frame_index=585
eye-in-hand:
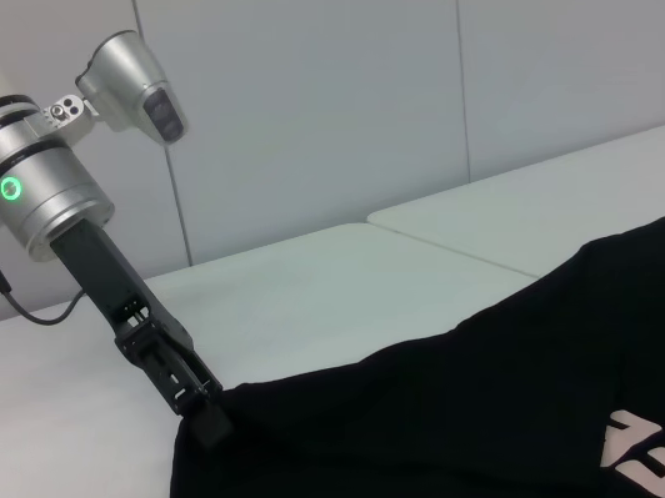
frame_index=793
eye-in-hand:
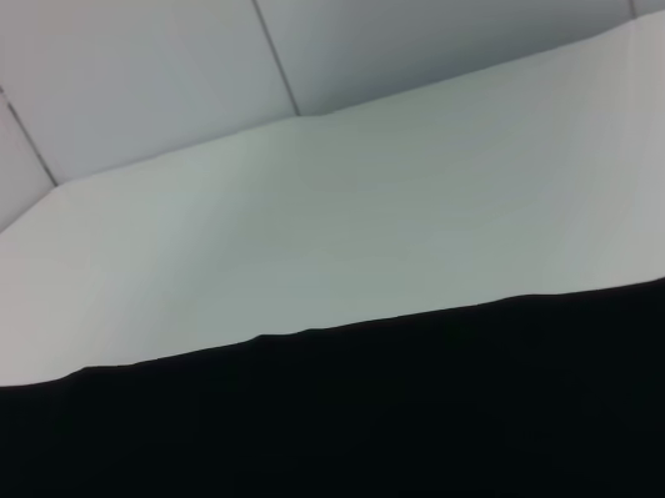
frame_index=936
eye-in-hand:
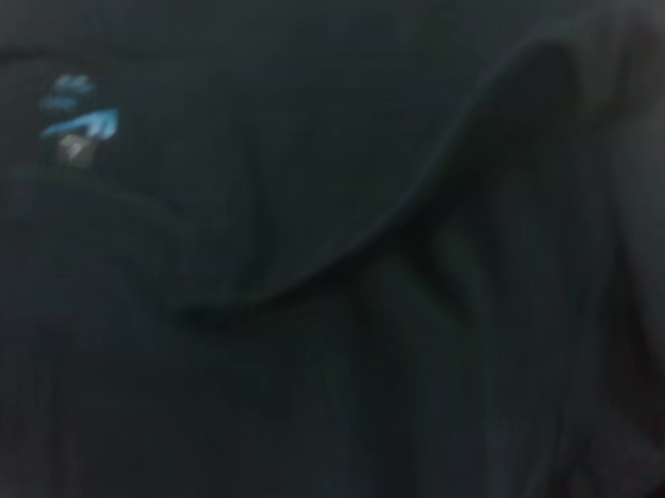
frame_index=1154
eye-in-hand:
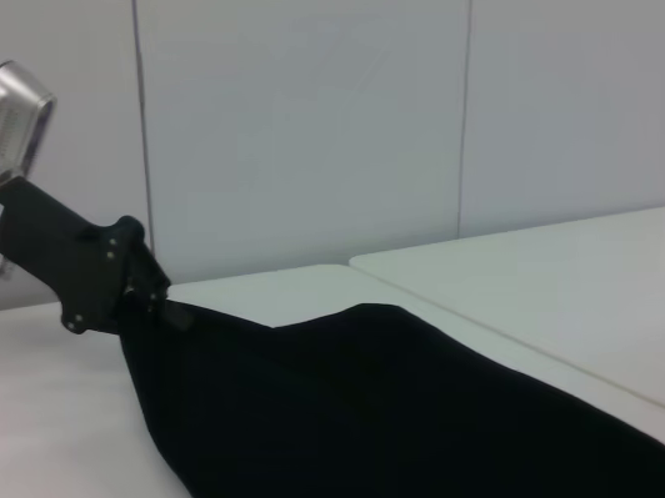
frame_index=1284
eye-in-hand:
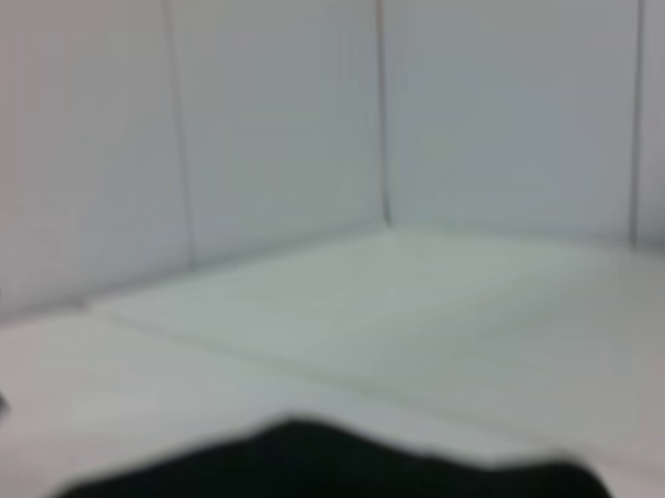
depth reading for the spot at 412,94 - 122.7 cm
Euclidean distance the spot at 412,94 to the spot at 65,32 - 56.6 cm
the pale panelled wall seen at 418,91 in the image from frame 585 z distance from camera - 95.4 cm
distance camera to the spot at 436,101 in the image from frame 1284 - 119.8 cm
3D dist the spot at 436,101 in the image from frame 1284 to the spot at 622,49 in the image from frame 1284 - 29.1 cm
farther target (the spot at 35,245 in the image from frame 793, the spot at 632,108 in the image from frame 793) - the spot at 35,245 in the image from frame 793
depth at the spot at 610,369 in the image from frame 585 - 49.1 cm
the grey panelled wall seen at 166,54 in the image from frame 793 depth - 97.2 cm
